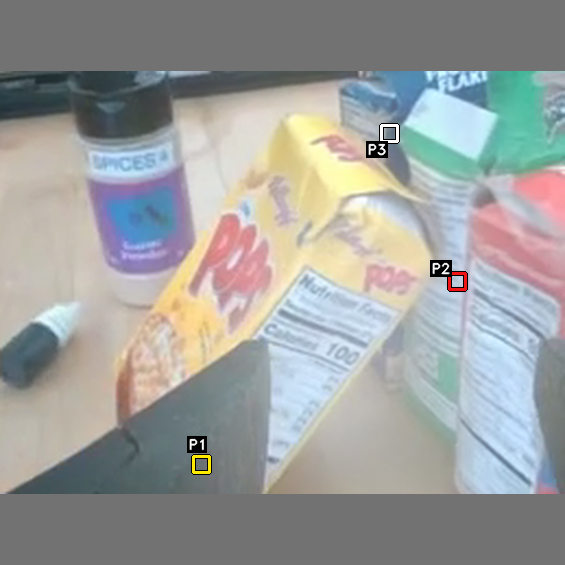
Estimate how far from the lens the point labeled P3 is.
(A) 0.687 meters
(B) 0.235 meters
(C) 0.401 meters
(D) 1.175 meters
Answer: B
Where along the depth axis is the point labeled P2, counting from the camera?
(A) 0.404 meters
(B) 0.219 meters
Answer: B
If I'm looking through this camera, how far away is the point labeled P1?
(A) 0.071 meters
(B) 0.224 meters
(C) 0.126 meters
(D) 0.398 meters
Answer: A
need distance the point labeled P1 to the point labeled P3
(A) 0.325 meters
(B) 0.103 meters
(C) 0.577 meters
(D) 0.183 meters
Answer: D
